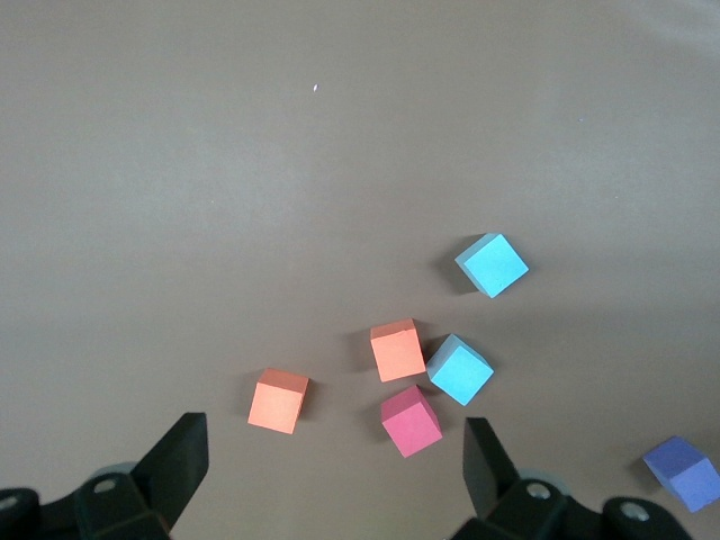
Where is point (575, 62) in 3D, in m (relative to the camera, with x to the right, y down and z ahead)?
(0.280, -0.281, 0.570)

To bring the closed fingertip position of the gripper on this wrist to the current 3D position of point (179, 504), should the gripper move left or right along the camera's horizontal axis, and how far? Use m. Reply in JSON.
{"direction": "left", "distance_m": 0.044}

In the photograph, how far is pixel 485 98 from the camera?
22.73 inches

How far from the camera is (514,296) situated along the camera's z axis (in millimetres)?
614

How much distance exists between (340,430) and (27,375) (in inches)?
18.28

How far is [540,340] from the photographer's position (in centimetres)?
62.2

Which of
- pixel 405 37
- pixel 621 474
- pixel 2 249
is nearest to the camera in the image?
pixel 405 37

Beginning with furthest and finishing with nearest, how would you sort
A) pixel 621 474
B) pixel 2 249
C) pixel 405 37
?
pixel 621 474 → pixel 2 249 → pixel 405 37

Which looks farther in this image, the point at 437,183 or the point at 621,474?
the point at 621,474

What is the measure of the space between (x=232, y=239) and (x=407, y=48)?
1.135 feet

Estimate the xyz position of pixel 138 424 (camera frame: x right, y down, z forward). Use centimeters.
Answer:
(-33.3, 22.2, 64.2)

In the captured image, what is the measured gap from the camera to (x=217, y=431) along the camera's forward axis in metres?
0.64

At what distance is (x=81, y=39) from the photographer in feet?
1.86

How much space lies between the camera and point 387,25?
565 mm

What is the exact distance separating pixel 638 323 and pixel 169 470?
2.193 ft

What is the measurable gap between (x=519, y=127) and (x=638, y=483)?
0.56 metres

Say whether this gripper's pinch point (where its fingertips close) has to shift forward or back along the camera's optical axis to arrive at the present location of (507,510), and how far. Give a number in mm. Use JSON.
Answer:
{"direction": "back", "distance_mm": 66}

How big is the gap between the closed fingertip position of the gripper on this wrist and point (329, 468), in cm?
53.9

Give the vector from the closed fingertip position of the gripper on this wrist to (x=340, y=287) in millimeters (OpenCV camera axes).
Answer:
(-22, -45, 449)

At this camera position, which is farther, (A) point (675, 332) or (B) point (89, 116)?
(A) point (675, 332)

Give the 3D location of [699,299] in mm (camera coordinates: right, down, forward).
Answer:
(477, 35, 614)

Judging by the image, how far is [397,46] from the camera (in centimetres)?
56.9

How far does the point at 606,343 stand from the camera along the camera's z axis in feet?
2.04

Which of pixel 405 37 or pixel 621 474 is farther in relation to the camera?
pixel 621 474

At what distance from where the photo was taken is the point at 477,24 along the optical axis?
1.852ft

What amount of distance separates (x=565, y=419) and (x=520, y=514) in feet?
2.04

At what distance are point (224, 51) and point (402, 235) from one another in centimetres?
33.9
